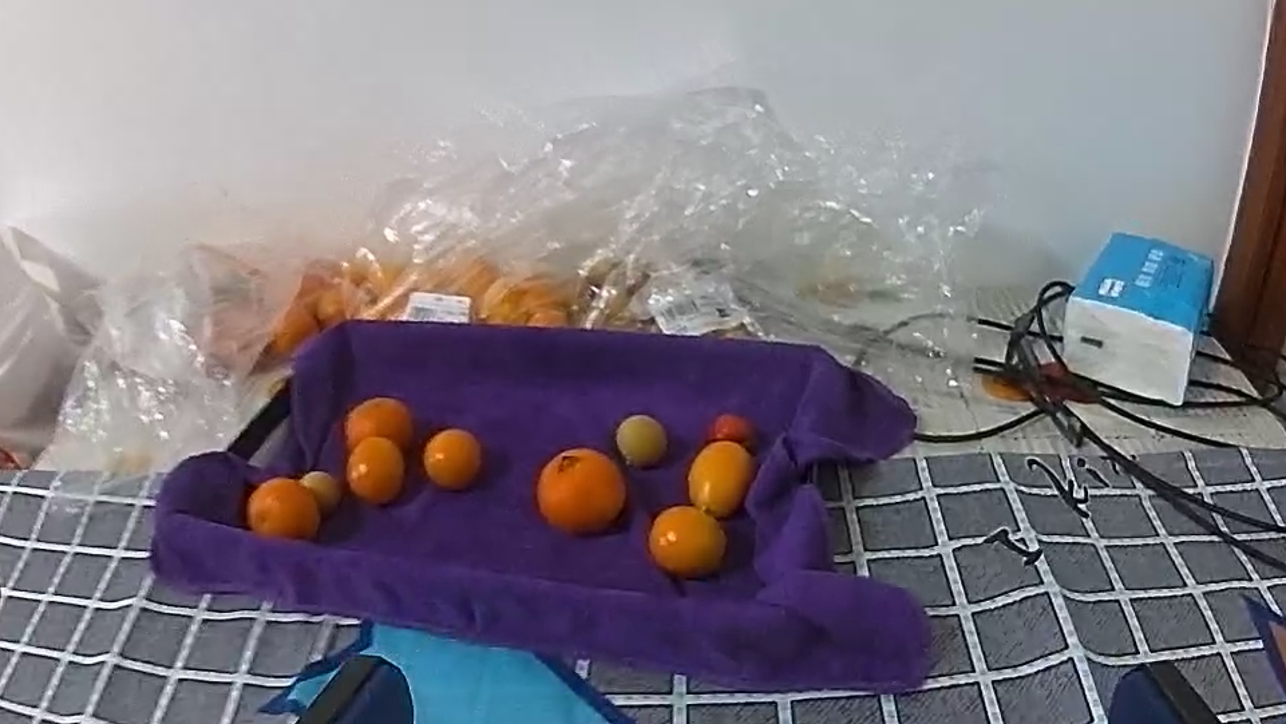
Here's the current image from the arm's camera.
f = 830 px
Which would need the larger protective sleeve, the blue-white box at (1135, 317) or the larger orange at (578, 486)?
the blue-white box
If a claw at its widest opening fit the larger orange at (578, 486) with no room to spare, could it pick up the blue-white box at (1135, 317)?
no
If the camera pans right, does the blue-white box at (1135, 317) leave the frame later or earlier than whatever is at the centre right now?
later
